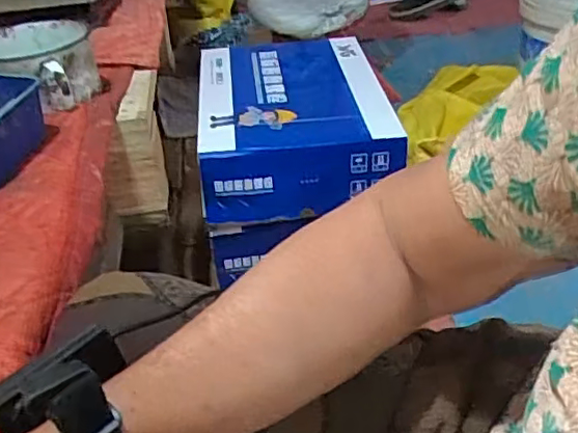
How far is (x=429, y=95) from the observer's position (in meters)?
1.675

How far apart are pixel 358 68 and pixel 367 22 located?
4.200 ft

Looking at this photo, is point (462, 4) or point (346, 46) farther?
point (462, 4)

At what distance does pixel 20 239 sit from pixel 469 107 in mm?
1328

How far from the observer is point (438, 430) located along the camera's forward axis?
16.27 inches

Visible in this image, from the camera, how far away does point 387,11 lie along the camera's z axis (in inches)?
92.69

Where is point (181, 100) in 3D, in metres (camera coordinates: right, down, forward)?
(-0.323, -0.348, 1.888)

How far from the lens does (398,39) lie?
2247mm

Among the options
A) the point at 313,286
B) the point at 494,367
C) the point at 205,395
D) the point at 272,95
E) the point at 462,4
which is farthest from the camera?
the point at 462,4

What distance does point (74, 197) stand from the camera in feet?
2.021

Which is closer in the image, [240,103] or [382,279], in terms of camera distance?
[382,279]

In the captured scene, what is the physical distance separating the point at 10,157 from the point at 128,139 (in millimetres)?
160

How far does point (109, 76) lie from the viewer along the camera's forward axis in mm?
895

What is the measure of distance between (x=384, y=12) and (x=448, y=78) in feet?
2.249

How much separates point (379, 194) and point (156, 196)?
50.6cm

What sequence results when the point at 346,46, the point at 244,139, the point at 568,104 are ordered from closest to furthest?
the point at 568,104 < the point at 244,139 < the point at 346,46

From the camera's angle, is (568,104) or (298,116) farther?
(298,116)

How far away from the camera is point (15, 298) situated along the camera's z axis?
1.626ft

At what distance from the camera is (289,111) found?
36.65 inches

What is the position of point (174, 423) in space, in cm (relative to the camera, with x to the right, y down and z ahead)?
(-5.6, 10.1, 31.0)

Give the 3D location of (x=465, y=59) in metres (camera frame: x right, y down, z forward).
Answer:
(0.550, -0.488, 1.958)

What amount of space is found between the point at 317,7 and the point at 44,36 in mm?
1021

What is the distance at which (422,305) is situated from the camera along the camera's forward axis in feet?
1.265
